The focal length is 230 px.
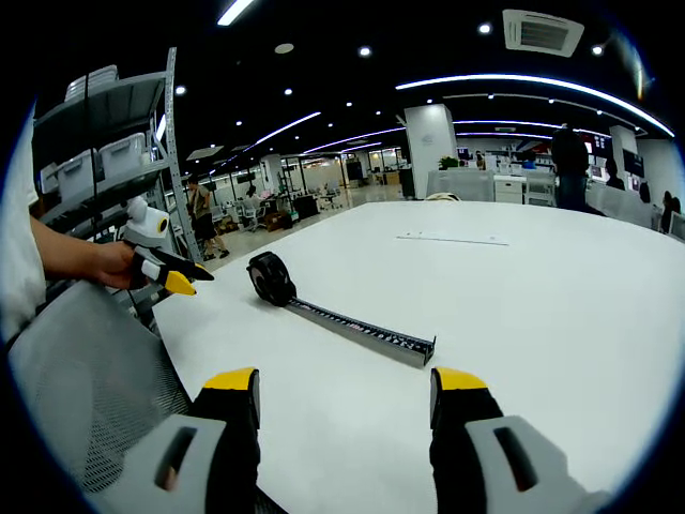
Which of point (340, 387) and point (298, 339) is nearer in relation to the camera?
point (340, 387)

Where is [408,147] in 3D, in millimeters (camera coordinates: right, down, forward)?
(1589, -2998, 5088)

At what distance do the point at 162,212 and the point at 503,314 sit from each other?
0.542 meters

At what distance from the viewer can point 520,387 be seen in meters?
0.142

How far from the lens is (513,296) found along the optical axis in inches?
10.57

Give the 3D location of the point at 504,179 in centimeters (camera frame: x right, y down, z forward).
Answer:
(214.0, -115.1, 235.3)

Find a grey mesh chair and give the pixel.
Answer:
(96, 375)

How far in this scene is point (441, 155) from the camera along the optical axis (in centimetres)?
449.9

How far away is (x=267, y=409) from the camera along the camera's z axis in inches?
7.16

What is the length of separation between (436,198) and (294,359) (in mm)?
1138

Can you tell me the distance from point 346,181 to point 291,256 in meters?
5.090

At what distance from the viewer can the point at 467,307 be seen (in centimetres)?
27.6

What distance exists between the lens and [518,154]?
13.937 ft

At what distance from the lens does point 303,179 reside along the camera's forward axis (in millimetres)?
5303

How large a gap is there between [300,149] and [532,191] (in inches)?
210.06

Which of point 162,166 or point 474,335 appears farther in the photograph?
point 162,166

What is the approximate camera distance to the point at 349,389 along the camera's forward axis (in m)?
0.199

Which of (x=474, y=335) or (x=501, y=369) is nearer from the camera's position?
(x=501, y=369)
